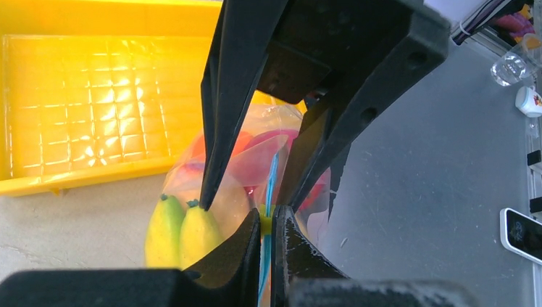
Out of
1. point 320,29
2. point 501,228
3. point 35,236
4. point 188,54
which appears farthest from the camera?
point 501,228

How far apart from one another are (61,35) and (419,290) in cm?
53.2

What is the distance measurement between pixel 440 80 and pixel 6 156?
2.370 ft

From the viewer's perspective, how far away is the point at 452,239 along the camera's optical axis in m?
0.49

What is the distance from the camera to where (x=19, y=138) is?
1.229ft

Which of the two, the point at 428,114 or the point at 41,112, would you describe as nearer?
the point at 41,112

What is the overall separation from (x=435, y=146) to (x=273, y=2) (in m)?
0.54

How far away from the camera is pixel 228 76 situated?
130 millimetres

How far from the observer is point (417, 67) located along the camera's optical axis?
123 mm

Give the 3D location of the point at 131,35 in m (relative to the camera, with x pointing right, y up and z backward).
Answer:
(-0.202, 0.172, -0.466)

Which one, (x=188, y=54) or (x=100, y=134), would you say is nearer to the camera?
(x=100, y=134)

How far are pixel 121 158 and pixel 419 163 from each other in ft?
1.53

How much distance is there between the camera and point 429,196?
509 mm

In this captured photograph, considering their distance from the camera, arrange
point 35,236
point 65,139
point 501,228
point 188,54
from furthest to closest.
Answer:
point 501,228 → point 188,54 → point 65,139 → point 35,236

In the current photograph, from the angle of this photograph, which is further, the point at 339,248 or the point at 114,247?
the point at 339,248

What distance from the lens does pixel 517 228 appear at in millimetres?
524

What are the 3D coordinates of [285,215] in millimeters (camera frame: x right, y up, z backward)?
(6, -25, -126)

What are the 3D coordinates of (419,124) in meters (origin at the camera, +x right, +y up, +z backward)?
(0.280, 0.055, -0.568)

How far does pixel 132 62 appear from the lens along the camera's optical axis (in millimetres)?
455

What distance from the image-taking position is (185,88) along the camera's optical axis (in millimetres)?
463

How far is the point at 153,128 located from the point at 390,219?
36.9 centimetres

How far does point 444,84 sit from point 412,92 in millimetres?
100

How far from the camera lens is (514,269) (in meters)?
0.50
